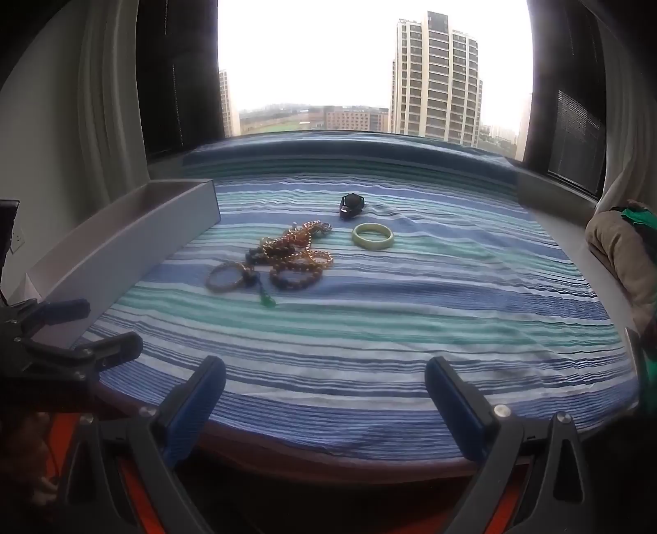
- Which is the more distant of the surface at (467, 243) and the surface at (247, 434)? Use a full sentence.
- Depth comparison of the surface at (467, 243) and the surface at (247, 434): the farther is the surface at (467, 243).
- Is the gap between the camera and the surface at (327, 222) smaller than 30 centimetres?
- no
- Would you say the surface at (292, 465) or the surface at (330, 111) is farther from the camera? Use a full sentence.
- Of the pair the surface at (292, 465) and the surface at (330, 111), the one farther out is the surface at (330, 111).
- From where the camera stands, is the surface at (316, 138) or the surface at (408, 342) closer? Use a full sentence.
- The nearer to the camera, of the surface at (316, 138) and the surface at (408, 342), is the surface at (408, 342).
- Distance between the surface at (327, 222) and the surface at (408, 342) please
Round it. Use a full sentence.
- Between the surface at (327, 222) and the surface at (408, 342), the distance is 32 centimetres.
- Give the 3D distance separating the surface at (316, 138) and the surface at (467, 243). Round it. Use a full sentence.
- The Euclidean distance from the surface at (316, 138) to the surface at (467, 243) measures 58 centimetres.
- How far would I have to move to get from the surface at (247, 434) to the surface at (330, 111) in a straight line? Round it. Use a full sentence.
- The surface at (330, 111) lies at a distance from the surface at (247, 434) of about 98 centimetres.
